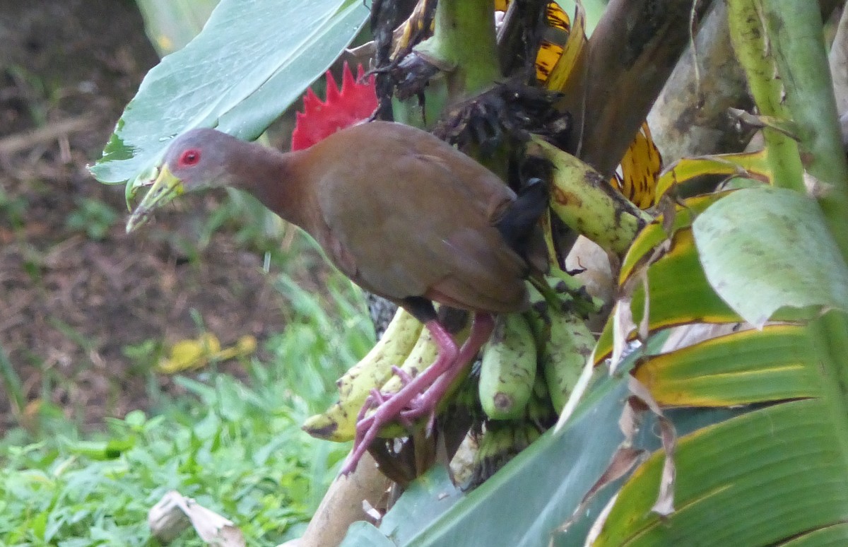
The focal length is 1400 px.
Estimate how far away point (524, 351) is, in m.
0.956
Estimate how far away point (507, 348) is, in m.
0.958
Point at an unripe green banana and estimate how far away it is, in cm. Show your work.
Location: (365, 379)
Endpoints: (319, 437), (415, 318)
Size in the image = sqrt((415 - 319)^2 + (437 - 318)^2) = 153 px
Real size ≈ 11.5 cm
Distance from the camera = focal length * real size / size in the image = 1400 * 11.5 / 153 = 105.2 cm
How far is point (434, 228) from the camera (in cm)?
96.1
